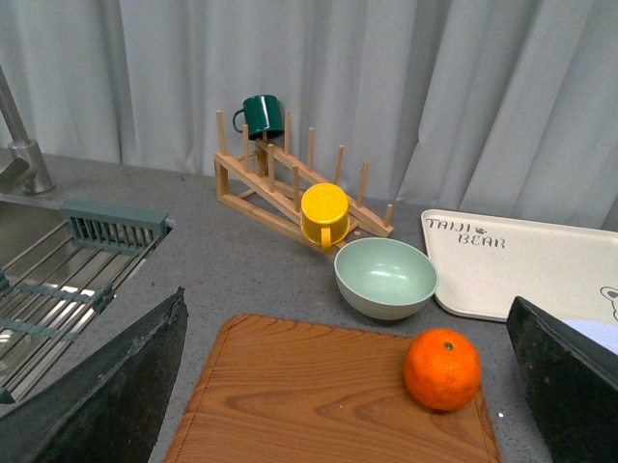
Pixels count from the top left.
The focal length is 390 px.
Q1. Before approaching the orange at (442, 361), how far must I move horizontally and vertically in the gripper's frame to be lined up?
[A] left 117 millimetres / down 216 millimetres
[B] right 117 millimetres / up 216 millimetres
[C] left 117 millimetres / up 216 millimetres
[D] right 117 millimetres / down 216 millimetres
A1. D

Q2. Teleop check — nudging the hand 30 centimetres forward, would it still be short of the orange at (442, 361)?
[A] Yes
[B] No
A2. B

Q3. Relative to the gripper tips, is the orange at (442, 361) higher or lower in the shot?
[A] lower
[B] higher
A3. A

